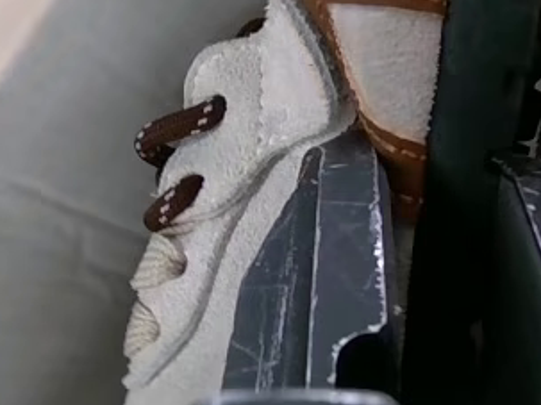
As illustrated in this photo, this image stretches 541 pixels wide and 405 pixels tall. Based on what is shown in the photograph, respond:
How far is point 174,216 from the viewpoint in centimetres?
12.2

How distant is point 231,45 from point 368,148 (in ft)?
0.150

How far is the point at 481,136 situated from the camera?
82 millimetres

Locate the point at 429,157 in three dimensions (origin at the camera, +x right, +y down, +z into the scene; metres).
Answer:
(0.019, -0.005, 0.084)

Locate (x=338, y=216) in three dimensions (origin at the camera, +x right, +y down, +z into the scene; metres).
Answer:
(0.007, 0.001, 0.076)

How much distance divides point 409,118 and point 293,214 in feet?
0.063

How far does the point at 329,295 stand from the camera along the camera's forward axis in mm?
65

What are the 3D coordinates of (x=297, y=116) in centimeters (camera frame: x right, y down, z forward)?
(0.4, -1.2, 10.0)

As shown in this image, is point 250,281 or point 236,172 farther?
point 236,172

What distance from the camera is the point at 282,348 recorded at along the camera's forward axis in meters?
0.063

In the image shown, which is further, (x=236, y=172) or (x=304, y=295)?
(x=236, y=172)

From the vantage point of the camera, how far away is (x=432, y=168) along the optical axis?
0.277ft

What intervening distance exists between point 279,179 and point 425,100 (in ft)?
0.099

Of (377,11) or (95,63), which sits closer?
(377,11)

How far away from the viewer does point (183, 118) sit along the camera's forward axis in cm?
12.5

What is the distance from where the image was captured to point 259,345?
0.211ft

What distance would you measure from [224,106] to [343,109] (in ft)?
0.104

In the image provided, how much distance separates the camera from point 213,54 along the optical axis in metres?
0.127

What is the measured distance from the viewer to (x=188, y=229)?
0.121 metres

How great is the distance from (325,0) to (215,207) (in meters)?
0.043

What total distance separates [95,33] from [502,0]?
3.26 inches
